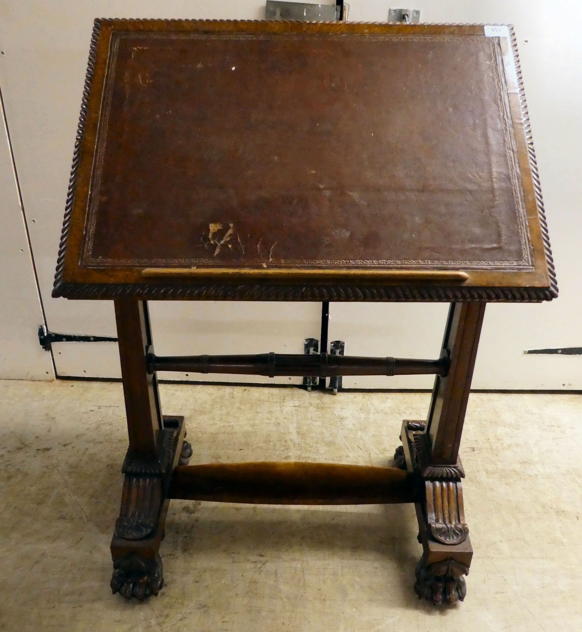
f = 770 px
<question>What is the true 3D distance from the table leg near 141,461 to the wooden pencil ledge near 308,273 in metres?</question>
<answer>About 0.55 m apart.</answer>
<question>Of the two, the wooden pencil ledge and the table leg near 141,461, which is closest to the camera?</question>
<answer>The wooden pencil ledge is nearer.</answer>
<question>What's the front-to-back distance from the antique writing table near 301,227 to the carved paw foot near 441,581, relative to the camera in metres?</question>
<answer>The carved paw foot near 441,581 sits 0.20 m further back.</answer>
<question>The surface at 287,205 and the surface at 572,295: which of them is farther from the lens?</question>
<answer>the surface at 572,295</answer>
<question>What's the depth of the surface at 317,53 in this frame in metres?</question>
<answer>The depth is 1.28 m.</answer>
